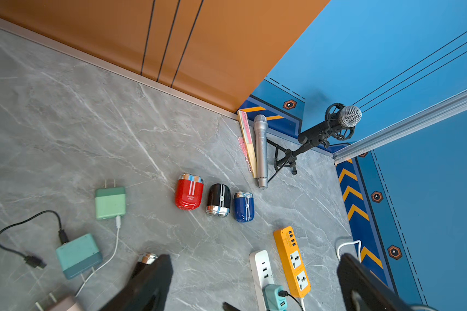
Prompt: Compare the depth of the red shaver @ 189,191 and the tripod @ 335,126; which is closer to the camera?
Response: The red shaver.

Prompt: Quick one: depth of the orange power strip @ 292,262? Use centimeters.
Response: 48.4cm.

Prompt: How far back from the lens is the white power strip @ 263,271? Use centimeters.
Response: 43.0cm.

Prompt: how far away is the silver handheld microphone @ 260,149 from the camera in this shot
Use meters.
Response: 0.561m.

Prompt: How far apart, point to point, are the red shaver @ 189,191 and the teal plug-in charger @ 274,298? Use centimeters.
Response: 27.3cm.

